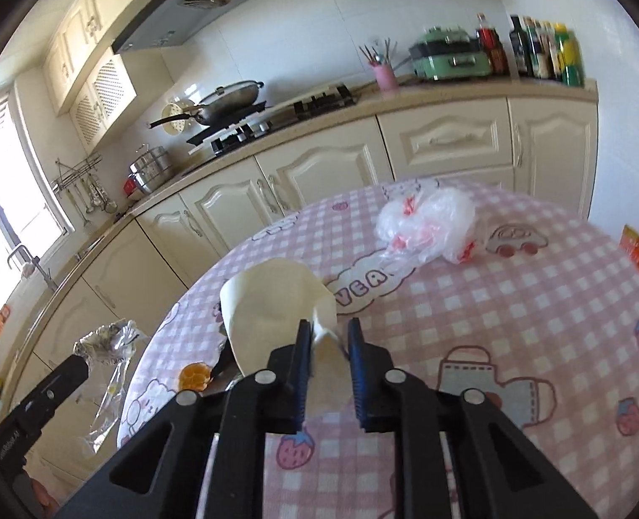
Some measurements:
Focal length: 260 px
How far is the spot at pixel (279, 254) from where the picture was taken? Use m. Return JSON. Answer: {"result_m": 0.330}
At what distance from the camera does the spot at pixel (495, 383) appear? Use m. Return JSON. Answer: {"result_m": 0.121}
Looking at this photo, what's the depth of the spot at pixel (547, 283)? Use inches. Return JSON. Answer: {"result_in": 5.8}
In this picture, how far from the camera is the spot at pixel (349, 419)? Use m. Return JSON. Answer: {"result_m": 0.145}
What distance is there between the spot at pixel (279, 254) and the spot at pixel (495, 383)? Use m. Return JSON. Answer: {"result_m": 0.277}
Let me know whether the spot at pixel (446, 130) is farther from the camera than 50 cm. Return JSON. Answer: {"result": true}
